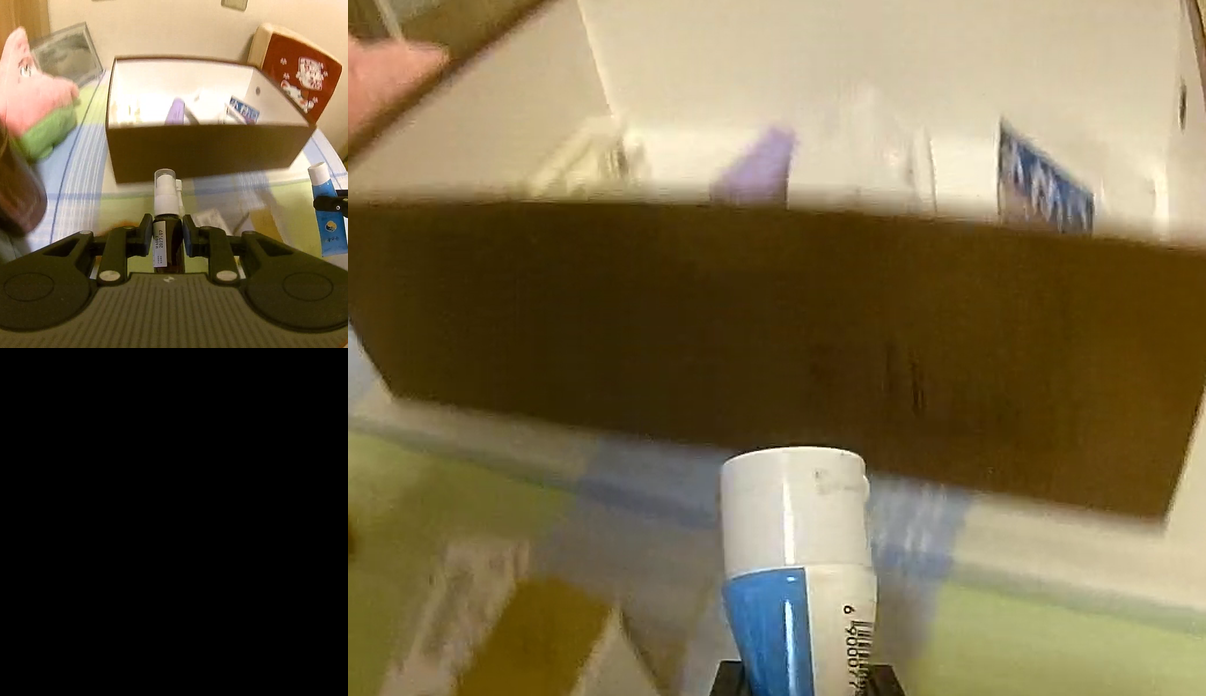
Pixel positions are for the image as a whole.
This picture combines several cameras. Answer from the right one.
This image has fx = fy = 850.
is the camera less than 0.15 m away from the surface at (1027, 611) Nope
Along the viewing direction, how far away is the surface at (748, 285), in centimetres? 26.1 cm
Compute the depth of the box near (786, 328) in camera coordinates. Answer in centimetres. 26.8 cm
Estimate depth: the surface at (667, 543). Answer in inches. 12.1 in
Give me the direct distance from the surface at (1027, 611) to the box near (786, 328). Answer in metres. 0.119 m
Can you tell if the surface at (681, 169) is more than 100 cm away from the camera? Nope
